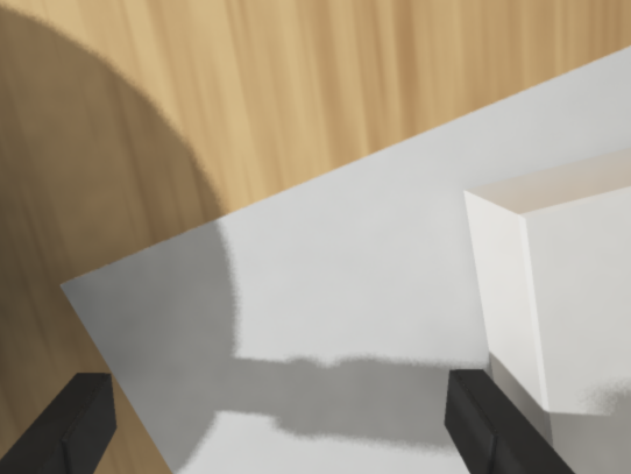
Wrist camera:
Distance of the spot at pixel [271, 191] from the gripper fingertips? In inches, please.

2.0 inches

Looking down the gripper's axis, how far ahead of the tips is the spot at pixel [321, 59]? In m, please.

0.012 meters

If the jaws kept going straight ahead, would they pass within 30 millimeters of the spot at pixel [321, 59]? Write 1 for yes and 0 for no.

0

